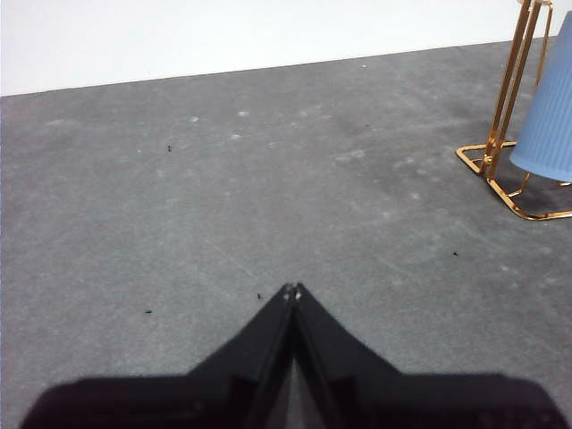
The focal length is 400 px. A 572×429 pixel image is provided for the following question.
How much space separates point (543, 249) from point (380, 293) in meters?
0.130

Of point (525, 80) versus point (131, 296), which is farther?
point (525, 80)

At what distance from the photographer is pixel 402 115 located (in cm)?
50.3

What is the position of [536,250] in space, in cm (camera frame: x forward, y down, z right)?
(29.8, 2.6, 17.8)

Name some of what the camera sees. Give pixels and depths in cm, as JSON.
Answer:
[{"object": "rack", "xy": [500, 134], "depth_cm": 34.6}]

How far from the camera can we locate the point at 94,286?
11.46 inches

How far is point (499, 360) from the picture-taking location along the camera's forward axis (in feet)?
0.749

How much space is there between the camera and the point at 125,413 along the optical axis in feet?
0.169

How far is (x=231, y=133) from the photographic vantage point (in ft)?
1.594

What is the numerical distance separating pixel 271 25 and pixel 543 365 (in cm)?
61.2

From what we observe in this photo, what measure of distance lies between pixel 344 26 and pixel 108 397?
0.728m

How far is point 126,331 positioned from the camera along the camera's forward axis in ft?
0.847

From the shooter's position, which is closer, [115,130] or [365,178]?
[365,178]

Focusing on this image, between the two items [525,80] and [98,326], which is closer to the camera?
[98,326]

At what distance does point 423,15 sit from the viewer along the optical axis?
0.700m

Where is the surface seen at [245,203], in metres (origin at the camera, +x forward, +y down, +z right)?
(0.366, -0.011, -0.043)

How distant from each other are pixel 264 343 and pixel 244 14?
0.658m

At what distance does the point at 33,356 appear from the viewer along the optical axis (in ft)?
0.808
